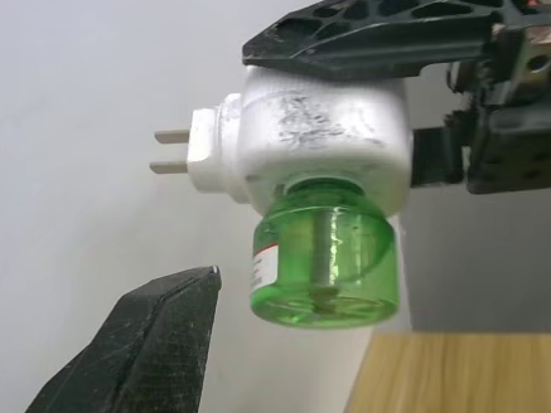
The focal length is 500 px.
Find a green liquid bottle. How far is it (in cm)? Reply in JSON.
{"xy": [325, 244], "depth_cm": 11.5}
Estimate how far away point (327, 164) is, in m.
0.119
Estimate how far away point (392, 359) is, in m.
0.536
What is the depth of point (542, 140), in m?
0.136
